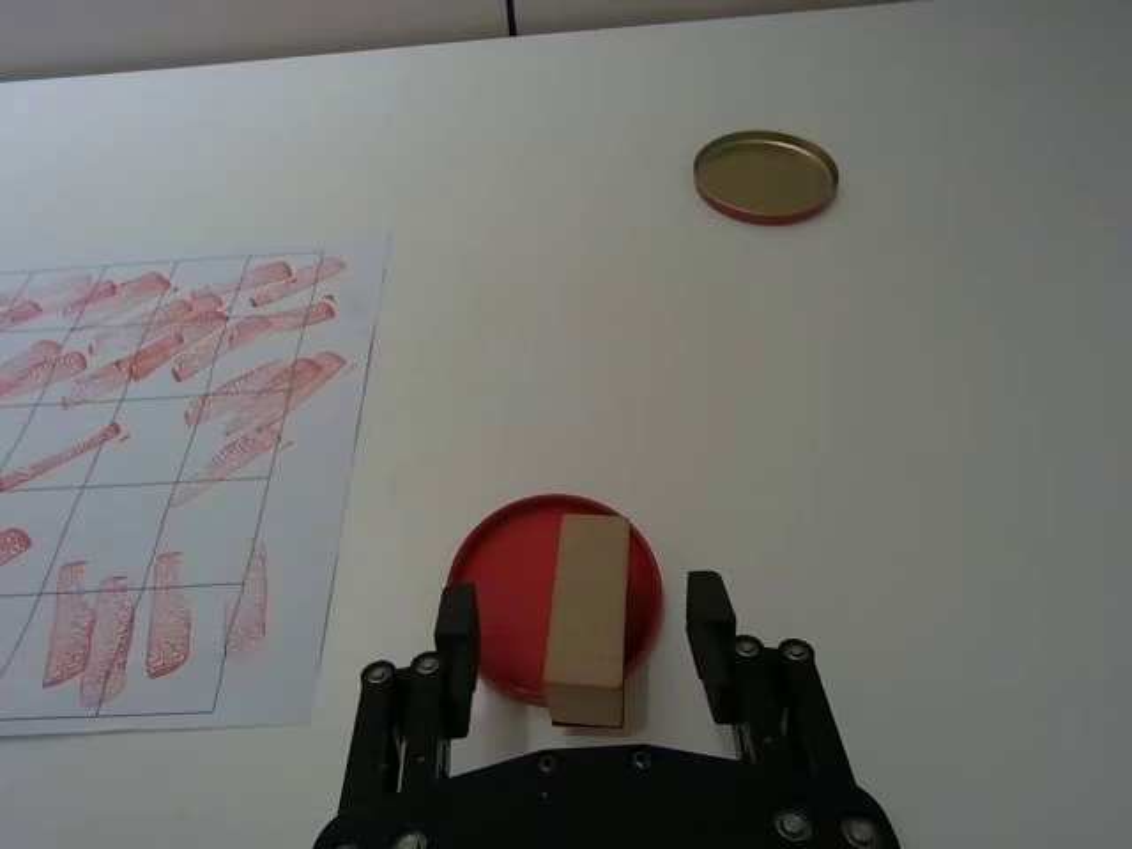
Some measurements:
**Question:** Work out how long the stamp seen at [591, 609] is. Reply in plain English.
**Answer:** The estimated length of the stamp seen at [591, 609] is 53 millimetres.

